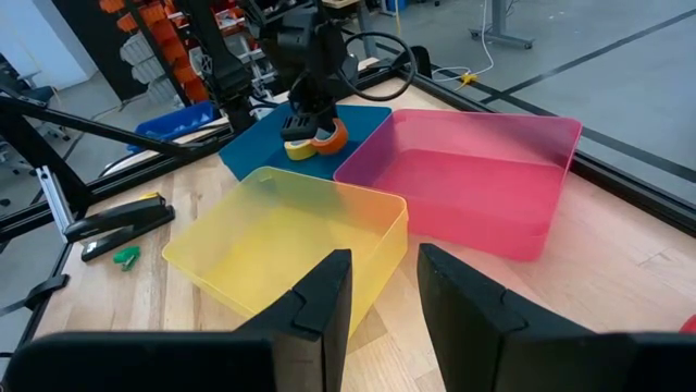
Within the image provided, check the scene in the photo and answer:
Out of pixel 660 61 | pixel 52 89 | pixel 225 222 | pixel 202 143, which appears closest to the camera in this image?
pixel 225 222

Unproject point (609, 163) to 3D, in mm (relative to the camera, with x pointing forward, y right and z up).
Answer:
(413, 307, 41)

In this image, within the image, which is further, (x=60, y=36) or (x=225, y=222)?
(x=60, y=36)

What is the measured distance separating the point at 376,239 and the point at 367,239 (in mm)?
13

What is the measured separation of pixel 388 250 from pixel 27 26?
5393 millimetres

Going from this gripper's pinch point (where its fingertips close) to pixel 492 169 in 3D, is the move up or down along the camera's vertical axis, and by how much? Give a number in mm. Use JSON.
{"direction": "up", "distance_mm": 59}

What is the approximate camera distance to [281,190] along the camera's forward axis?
1.728 ft

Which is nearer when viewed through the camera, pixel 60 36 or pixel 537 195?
pixel 537 195

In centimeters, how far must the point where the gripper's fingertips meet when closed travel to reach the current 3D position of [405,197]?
28.9

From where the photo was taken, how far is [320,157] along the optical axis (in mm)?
627

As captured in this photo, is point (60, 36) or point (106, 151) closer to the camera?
point (106, 151)

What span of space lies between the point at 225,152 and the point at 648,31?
330.4cm

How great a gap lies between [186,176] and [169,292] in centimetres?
30.6

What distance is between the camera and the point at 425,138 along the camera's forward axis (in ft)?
1.801

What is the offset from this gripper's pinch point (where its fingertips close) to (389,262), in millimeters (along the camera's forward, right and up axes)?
(270, 33, -50)

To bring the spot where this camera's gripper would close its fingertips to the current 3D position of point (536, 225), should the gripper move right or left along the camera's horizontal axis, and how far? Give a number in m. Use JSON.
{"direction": "right", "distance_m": 0.163}

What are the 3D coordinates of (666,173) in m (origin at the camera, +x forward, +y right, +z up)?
(1.522, 1.378, 0.109)

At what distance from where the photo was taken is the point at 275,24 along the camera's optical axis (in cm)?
42.9

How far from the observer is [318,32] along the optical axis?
0.412m

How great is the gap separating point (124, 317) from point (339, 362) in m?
0.483

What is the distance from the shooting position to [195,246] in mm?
452

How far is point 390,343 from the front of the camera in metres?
0.334

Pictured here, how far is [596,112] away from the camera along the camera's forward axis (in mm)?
1988

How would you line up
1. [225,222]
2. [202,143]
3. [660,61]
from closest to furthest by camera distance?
[225,222], [202,143], [660,61]

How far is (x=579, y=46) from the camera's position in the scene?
8.740 feet

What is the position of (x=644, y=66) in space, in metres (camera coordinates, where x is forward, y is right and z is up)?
(2.208, 1.861, 0.831)
